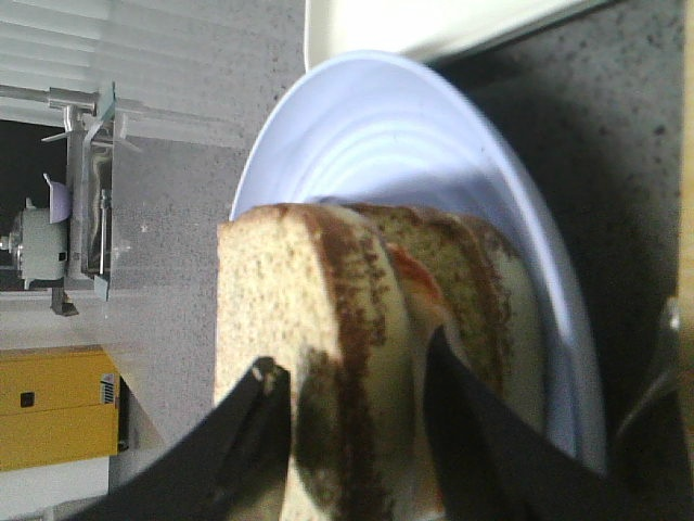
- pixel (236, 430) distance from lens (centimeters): 8.3
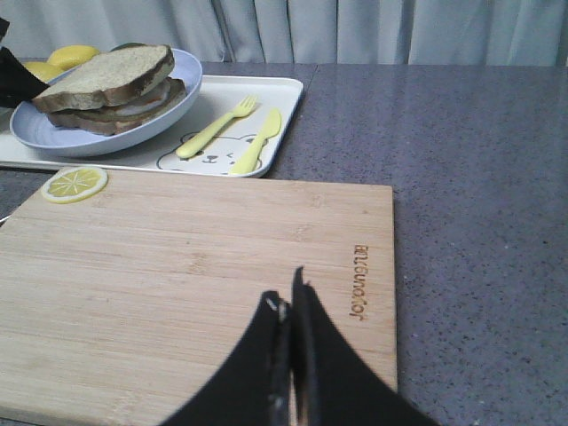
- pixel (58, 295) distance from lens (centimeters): 30.5
